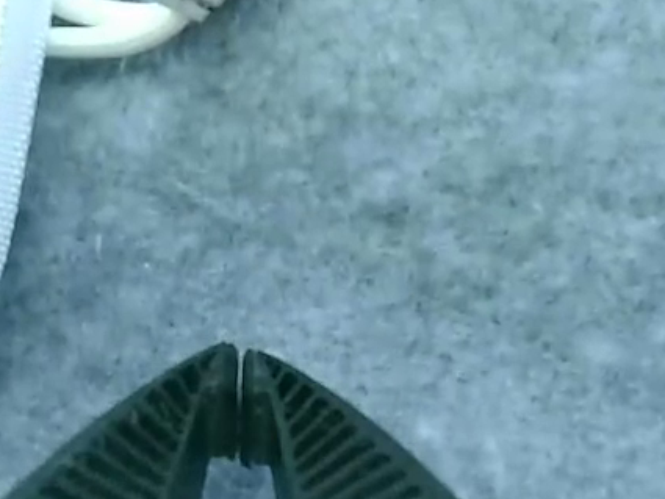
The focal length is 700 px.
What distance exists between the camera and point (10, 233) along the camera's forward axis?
0.125 meters

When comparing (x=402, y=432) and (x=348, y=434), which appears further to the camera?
(x=402, y=432)

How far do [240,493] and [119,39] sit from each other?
89mm

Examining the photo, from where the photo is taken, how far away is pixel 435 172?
0.138m

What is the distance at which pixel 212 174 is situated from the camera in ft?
0.444

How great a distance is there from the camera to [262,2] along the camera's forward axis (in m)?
0.140

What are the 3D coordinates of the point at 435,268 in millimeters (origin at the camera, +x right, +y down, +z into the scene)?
(20, 4, 136)

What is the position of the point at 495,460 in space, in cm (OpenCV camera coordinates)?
(3.0, 3.9, 13.3)

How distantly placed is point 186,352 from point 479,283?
0.187 feet

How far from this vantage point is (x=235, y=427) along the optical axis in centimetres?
12.0

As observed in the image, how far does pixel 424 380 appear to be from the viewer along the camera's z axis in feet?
0.438

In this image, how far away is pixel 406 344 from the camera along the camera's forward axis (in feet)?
0.440

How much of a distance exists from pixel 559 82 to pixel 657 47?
2.1 cm

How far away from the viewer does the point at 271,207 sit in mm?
135

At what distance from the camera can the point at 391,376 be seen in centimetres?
13.3

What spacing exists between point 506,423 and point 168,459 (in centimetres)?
6.6

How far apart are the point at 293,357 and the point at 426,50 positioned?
6.6 cm

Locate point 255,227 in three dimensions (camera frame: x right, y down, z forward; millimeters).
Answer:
(-15, -4, 135)

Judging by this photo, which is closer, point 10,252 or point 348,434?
point 348,434

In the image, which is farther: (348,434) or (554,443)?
(554,443)

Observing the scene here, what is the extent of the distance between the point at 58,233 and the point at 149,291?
0.021 m
